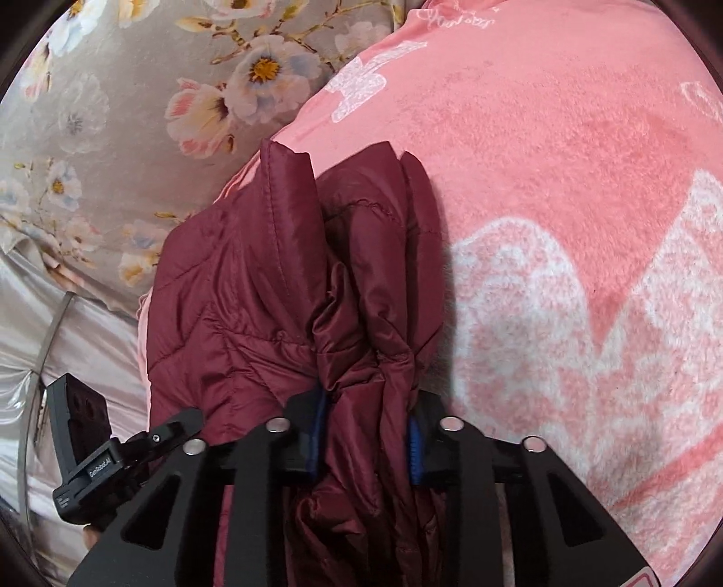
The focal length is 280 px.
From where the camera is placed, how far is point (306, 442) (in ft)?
0.246

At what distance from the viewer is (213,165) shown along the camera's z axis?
1.854 feet

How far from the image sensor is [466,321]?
0.117 meters

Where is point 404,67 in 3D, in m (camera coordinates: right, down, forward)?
(0.058, -0.337, 0.291)

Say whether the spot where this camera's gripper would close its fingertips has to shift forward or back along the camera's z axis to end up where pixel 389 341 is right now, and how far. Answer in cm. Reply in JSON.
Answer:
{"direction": "back", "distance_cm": 2.4}

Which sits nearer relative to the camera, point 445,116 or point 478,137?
point 478,137

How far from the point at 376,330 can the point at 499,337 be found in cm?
5.1

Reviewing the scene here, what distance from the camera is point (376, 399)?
9.7 cm

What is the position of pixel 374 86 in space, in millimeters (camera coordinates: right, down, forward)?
(16, -323, 325)

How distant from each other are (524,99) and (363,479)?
0.779 ft

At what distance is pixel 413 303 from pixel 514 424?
2.57 inches

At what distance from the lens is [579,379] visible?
74 millimetres

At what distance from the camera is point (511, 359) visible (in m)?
0.097

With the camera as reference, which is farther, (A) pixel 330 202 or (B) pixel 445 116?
(B) pixel 445 116

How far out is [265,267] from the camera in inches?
4.72

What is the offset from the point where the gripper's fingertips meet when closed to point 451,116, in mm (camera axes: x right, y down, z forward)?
(70, -187, 52)

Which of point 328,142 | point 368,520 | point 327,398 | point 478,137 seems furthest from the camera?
point 328,142

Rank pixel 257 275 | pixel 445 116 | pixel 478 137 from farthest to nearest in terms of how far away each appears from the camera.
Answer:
1. pixel 445 116
2. pixel 478 137
3. pixel 257 275

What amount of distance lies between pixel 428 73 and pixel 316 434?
0.364 m

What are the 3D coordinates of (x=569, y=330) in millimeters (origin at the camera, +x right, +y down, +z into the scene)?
(76, 10, 83)

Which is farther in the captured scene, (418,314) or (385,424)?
(418,314)

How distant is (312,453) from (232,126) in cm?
68.3

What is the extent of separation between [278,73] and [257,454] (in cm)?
68.0

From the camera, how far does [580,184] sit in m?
0.093

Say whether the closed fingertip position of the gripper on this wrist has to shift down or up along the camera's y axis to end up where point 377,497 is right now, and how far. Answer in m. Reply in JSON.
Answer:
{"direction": "down", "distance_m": 0.028}

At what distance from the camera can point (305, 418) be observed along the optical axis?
0.085 meters

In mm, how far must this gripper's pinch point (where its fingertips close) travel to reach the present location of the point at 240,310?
74
